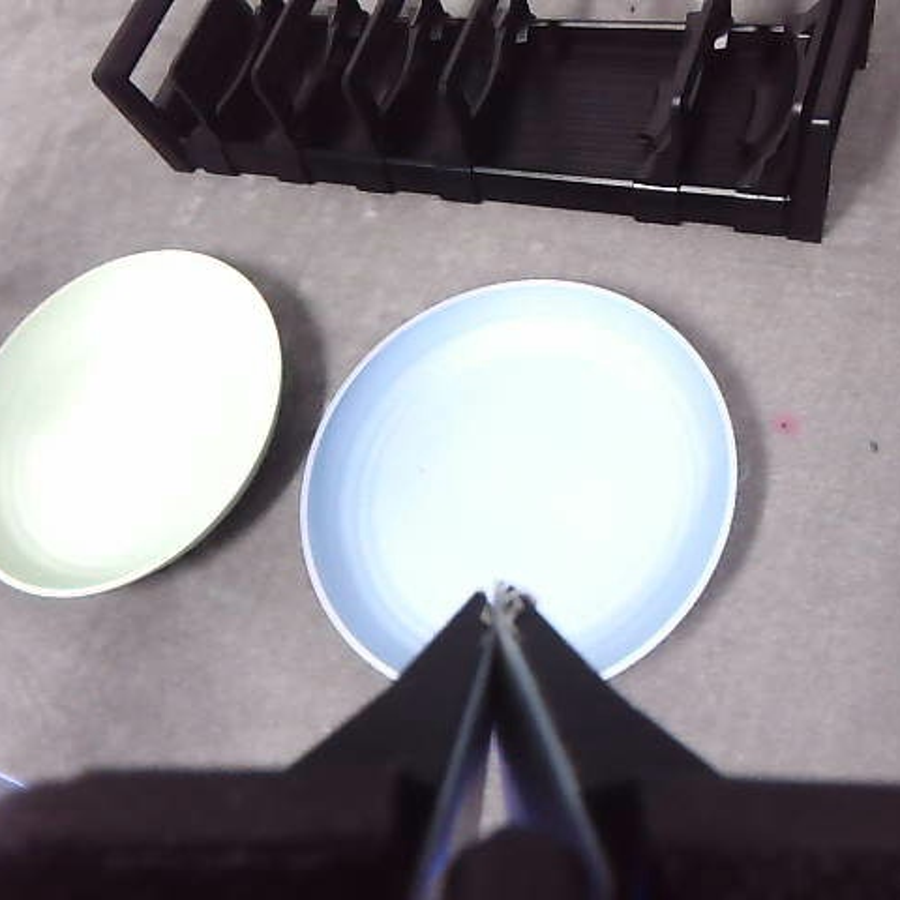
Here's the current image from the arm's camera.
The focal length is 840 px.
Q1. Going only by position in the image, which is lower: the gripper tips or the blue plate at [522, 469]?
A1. The gripper tips

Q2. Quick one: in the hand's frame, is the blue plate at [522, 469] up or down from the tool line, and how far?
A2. Down by 0.083 m

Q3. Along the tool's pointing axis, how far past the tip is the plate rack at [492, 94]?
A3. Approximately 0.402 m

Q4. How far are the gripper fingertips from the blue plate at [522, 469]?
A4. Approximately 0.268 m

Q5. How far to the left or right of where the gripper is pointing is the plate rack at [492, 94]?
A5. Left by 0.007 m

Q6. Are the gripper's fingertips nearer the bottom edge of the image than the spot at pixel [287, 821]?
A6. No

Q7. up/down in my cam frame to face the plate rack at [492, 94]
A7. Up

